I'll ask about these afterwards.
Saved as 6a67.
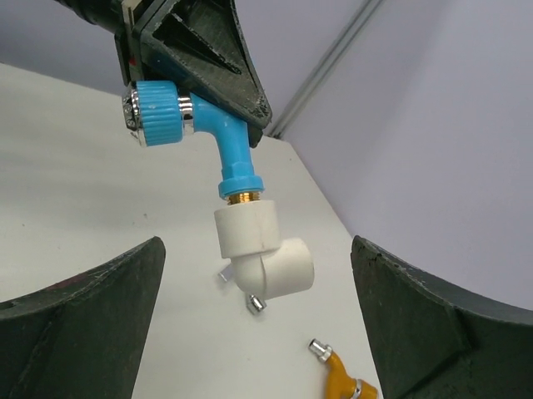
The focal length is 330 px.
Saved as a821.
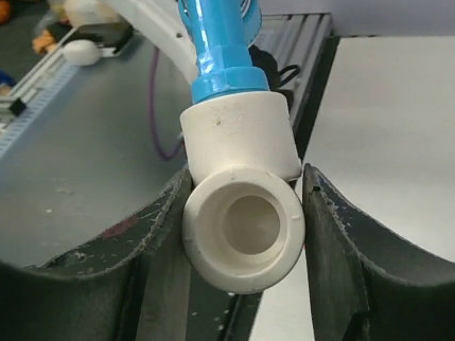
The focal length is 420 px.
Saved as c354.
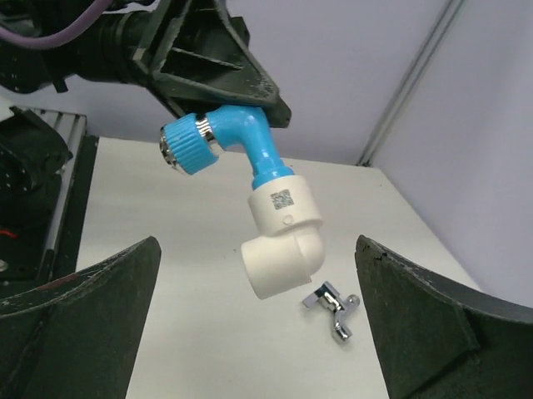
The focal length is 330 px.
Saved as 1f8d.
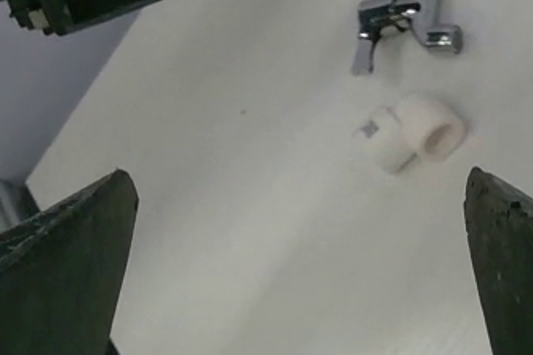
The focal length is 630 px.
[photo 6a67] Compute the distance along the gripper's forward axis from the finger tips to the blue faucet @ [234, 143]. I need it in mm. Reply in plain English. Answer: The blue faucet @ [234, 143]: 73 mm.
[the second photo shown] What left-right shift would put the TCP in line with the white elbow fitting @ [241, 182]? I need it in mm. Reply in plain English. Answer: Just about 3 mm to the left.
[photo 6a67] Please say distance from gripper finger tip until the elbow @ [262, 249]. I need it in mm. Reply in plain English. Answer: 32 mm from the fingertips.
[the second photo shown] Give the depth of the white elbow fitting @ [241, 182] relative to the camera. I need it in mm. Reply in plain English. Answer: That's 119 mm.
